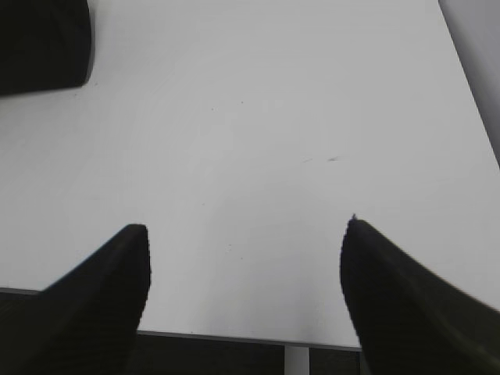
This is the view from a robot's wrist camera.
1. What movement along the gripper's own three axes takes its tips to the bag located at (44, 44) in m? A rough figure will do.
left 0.20 / up 0.03 / forward 0.32
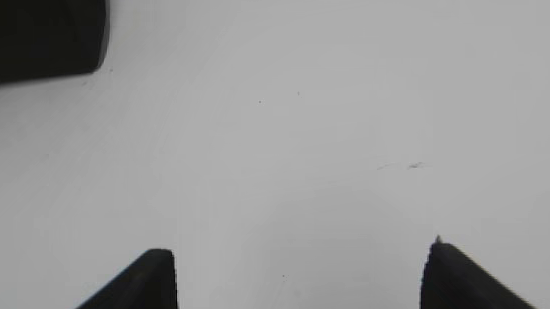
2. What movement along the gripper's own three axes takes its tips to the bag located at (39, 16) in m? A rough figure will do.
left 0.20 / up 0.03 / forward 0.31
